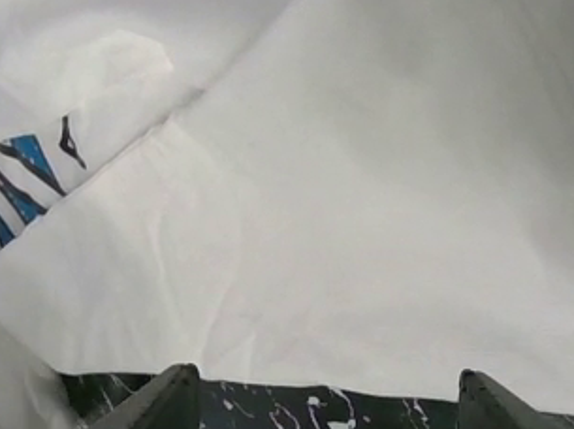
The depth of the point at (87, 236) minus the depth of the point at (542, 300) comes out to 17.6 centimeters.
The point at (384, 277) lies at a distance from the point at (315, 153) of about 4.5 centimeters.
Given the point at (315, 153) and the point at (334, 315), the farther one from the lens is the point at (334, 315).
A straight line from the point at (302, 332) to the point at (542, 300) would be 11.3 centimeters long.
The range from the camera to the point at (384, 277) is 23.3 centimeters.
By my estimate, the point at (302, 332) is 28.1 centimeters from the camera.
The photo places the point at (394, 382) at a depth of 25.4 centimeters.
distance from the point at (394, 382) to the point at (87, 236) is roughly 18.0 centimeters
